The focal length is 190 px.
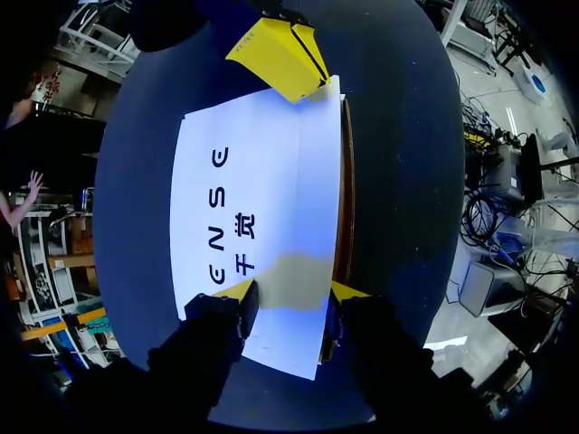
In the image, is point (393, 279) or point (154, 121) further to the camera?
point (154, 121)

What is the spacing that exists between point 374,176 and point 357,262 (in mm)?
69

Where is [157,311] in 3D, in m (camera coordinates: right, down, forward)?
(-0.202, 0.151, 0.209)

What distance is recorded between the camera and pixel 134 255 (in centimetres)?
21.9

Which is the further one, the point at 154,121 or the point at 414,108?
the point at 154,121

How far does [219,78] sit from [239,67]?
27 mm

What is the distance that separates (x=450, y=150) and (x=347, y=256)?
13.3 centimetres

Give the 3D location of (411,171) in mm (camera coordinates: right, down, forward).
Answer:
(96, -33, 129)

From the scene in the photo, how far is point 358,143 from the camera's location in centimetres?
13.9

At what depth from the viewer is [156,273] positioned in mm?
203

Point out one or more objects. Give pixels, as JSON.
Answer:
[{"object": "box", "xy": [262, 173]}]

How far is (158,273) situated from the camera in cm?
20.1

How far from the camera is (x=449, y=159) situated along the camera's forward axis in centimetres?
11.9

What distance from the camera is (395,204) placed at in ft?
0.437

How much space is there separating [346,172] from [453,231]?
0.110 m

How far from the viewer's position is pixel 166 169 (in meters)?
0.192

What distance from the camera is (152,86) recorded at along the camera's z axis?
0.215 m
